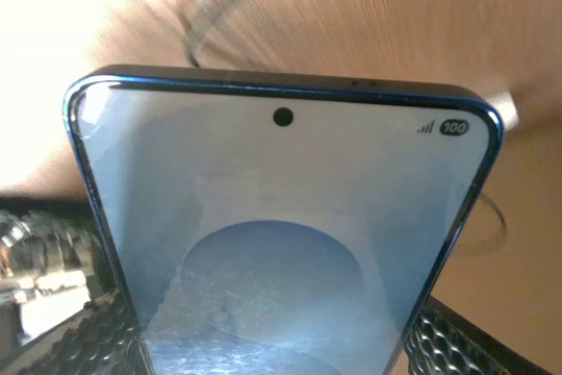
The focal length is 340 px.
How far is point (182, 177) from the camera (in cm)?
6.2
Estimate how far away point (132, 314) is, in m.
0.09
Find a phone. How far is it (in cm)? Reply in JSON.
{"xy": [283, 185], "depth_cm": 6.2}
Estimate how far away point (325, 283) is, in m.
0.08
